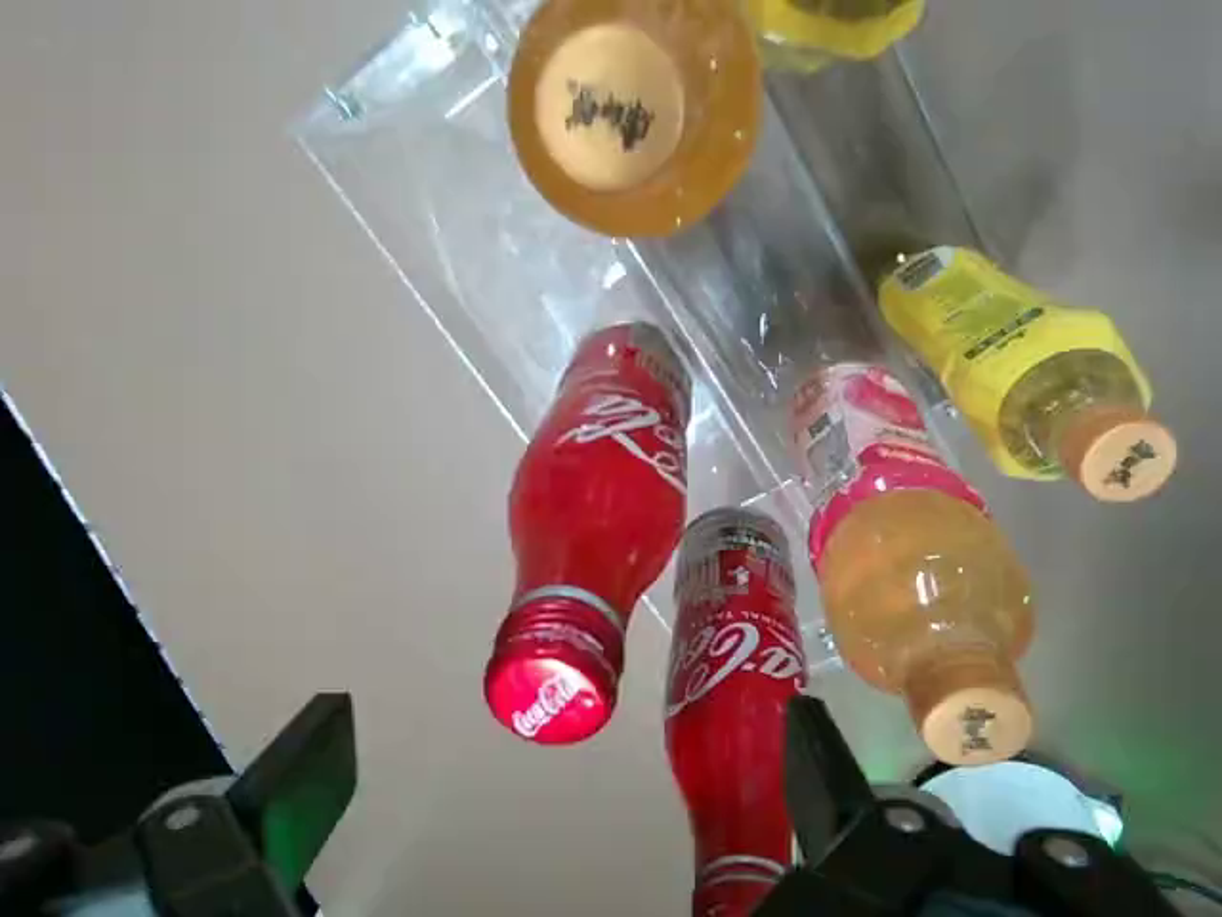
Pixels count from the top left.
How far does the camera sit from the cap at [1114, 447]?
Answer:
9.3 in from the camera.
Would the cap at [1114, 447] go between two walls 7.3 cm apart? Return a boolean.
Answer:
True
